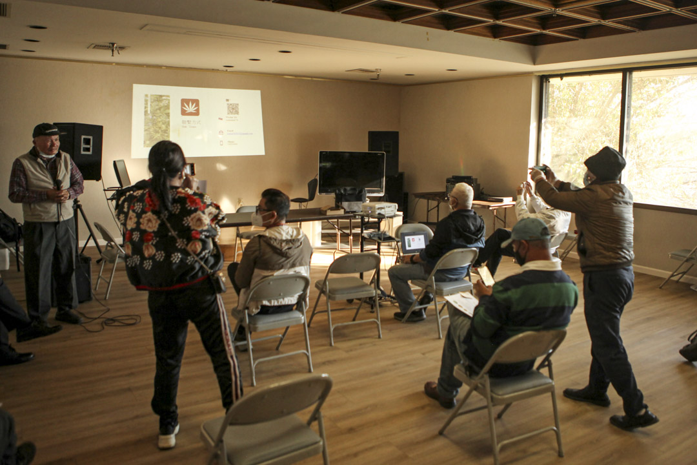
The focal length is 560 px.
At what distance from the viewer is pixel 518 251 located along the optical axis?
274 centimetres

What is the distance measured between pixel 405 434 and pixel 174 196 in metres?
1.79

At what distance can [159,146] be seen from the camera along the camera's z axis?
2545 mm

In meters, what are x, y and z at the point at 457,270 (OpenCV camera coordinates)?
(0.91, 0.32, 4.67)

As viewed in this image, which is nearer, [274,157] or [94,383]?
[94,383]

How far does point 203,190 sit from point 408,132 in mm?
4213

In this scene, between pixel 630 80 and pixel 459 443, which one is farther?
pixel 630 80

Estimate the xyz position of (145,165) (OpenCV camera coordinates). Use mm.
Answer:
(-3034, -1008, 8312)

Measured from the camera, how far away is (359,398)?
3.52 metres

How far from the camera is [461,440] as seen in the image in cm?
304

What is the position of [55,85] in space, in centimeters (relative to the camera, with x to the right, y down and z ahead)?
(-398, -199, 755)

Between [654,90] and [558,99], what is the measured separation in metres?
1.36

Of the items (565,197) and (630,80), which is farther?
(630,80)

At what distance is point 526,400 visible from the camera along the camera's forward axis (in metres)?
3.53

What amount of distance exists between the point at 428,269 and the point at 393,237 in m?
0.61

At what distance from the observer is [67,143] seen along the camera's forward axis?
533cm

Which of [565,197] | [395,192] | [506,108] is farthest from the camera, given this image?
[395,192]

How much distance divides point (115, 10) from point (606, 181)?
374cm

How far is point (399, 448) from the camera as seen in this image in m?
2.95

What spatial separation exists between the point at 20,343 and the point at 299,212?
284 cm

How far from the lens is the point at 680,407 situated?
3.47 meters

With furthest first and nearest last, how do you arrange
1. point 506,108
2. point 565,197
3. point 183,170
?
point 506,108 → point 565,197 → point 183,170

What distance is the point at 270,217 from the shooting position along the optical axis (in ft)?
12.1
